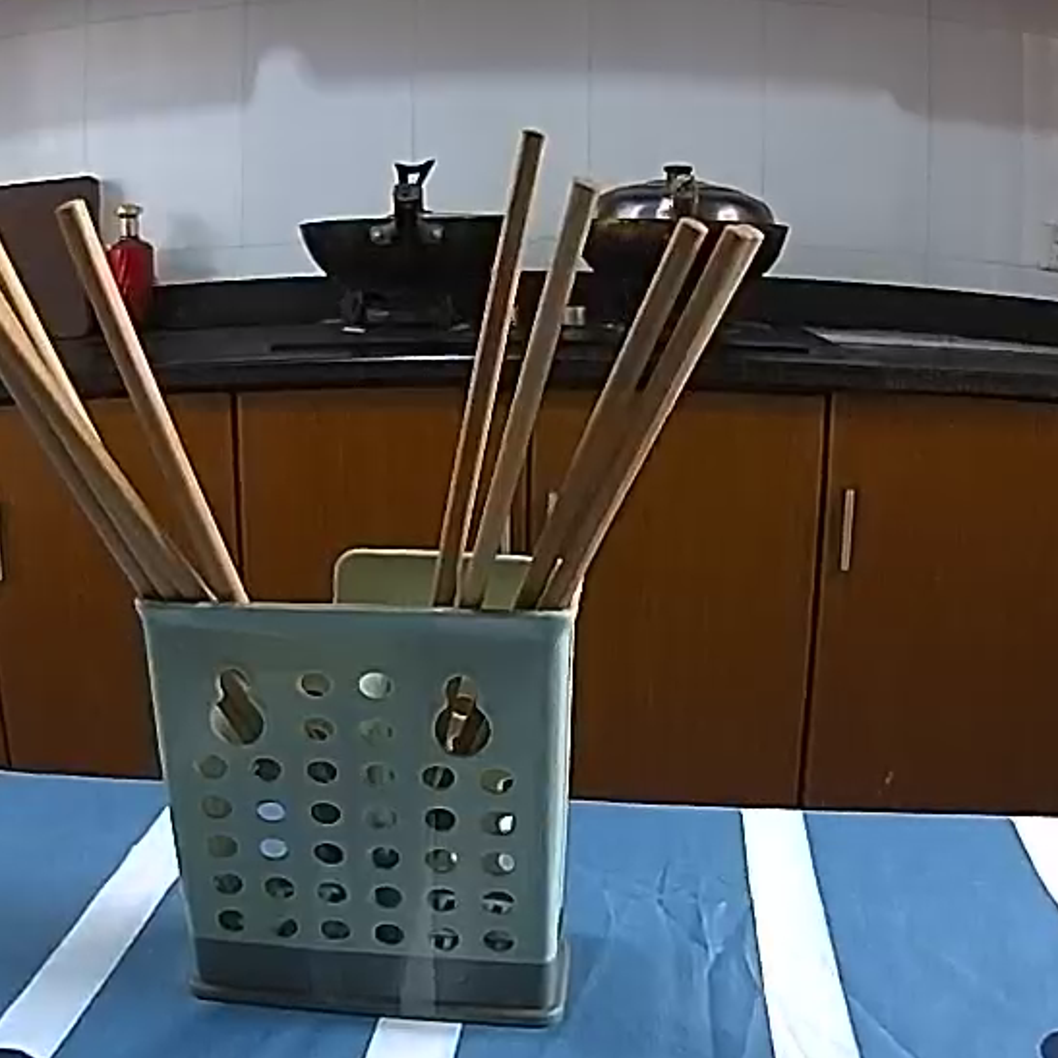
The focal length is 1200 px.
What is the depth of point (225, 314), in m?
1.914
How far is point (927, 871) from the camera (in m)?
0.495
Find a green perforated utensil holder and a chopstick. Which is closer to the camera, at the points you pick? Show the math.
Green perforated utensil holder: pixel (358, 757), depth ≈ 35.9 cm
Chopstick: pixel (521, 409), depth ≈ 29.4 cm
Compare the depths: 29.4 < 35.9
Closer: chopstick
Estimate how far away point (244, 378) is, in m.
1.442
